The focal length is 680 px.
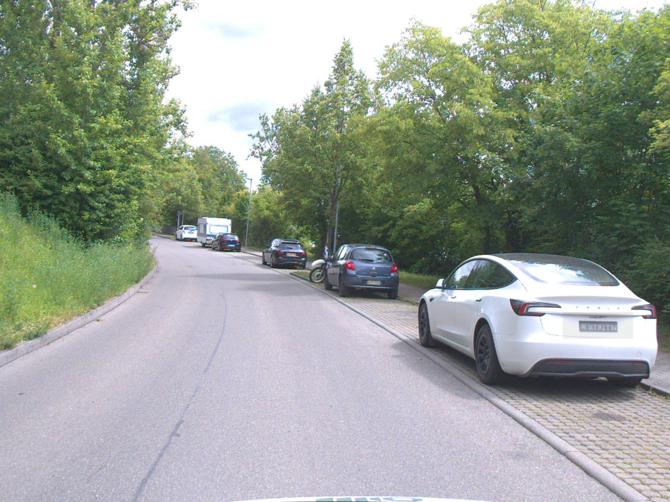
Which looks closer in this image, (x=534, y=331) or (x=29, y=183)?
(x=534, y=331)

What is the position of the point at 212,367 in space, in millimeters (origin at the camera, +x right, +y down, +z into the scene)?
(-1530, 1398, 8479)

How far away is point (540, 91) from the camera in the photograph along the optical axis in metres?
18.5

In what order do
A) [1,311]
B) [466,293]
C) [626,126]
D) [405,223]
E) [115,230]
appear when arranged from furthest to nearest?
[405,223] > [115,230] > [626,126] > [1,311] > [466,293]

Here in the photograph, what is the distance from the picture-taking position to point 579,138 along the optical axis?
13369 millimetres

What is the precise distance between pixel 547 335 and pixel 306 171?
20383 mm

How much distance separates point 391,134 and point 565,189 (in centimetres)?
707

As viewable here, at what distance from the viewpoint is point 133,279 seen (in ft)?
65.6

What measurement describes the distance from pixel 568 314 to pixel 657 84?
8.16 m

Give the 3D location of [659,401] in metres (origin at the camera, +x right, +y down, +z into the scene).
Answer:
(3.38, 1.50, 7.06)

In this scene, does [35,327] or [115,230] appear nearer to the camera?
[35,327]

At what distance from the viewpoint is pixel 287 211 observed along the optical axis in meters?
46.4

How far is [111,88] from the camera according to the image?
821 inches

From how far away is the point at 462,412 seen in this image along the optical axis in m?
6.44

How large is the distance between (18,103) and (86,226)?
503 centimetres

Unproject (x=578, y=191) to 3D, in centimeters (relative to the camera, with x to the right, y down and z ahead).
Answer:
(532, -123, 1475)

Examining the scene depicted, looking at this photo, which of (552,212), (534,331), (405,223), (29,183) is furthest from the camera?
(405,223)

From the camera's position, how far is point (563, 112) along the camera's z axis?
14834 mm

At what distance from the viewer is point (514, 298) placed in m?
7.36

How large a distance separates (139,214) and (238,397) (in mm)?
20895

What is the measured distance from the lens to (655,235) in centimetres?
1332

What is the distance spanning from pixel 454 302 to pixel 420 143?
1205 cm

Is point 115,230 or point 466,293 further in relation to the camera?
point 115,230
